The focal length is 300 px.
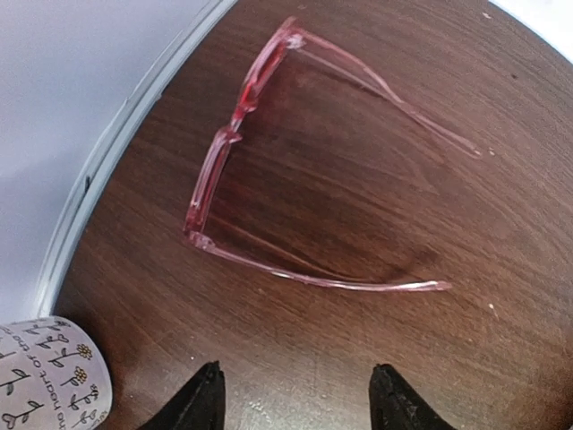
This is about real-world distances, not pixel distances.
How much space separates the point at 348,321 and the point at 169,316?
110 millimetres

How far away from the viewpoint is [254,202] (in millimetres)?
181

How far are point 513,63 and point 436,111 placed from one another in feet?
0.392

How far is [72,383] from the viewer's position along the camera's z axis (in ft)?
0.399

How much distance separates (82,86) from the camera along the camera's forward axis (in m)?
0.166

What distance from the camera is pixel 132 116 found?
19.0cm

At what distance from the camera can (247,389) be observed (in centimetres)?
16.6

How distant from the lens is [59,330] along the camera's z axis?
14.3 cm

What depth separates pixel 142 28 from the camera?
0.592 feet

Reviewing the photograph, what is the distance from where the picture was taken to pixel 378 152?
0.185 m

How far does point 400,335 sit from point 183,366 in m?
0.138

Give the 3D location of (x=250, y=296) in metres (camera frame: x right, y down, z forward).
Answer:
(-0.026, 0.042, 0.173)

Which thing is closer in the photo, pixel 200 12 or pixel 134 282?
pixel 134 282

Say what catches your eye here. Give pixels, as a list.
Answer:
- thin reddish glasses (235,134)

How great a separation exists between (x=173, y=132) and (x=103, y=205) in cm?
7.1

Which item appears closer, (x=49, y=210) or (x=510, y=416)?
(x=510, y=416)

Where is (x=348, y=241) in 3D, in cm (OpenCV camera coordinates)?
(3.2, 1.0, 17.8)
